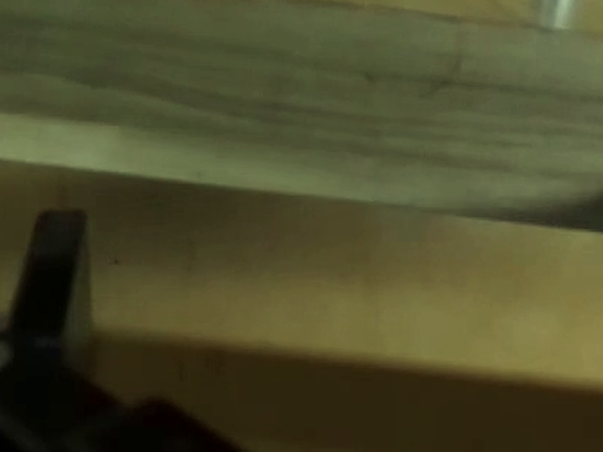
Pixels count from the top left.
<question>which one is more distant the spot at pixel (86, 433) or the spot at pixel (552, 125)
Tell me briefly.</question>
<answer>The spot at pixel (552, 125) is the more distant one.</answer>
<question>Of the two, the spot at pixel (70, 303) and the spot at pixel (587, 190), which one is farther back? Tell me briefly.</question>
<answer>Probably the spot at pixel (587, 190).</answer>
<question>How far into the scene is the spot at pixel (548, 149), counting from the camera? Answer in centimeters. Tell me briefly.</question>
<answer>Roughly 15.8 centimeters from the viewpoint.</answer>
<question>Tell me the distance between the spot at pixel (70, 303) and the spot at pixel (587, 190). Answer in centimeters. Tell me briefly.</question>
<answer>The distance is about 7.8 centimeters.</answer>
